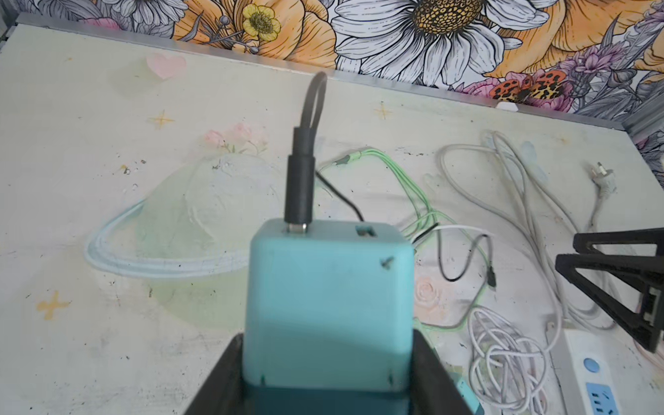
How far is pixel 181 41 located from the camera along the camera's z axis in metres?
0.509

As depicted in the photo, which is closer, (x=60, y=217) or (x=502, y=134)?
(x=60, y=217)

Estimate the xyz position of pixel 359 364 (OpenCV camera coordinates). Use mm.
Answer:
(6, 34, 84)

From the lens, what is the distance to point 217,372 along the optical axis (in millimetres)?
82

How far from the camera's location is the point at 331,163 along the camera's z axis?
46.0 centimetres

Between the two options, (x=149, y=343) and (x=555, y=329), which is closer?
(x=149, y=343)

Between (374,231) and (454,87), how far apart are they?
63.4 cm

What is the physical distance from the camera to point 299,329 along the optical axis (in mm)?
83

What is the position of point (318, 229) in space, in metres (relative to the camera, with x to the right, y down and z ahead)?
(-0.004, 0.005, 0.090)

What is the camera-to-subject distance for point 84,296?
0.321 m

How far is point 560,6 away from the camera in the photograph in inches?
19.64

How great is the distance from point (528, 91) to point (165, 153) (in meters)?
0.671

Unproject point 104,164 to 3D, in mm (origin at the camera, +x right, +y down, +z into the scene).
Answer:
(-259, -47, 374)

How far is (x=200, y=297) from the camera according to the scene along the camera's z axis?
0.349m

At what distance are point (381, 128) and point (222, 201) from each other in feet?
0.870

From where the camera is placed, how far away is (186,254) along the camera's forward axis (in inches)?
14.22

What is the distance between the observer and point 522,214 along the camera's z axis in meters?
0.527

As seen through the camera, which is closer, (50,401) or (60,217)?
(50,401)

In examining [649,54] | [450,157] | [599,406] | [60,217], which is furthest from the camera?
[649,54]

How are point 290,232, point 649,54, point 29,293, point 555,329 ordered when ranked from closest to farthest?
point 290,232
point 29,293
point 555,329
point 649,54

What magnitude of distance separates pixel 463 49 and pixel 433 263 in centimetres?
35.7

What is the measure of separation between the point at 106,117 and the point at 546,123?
0.749 meters

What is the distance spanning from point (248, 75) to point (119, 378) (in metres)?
0.377
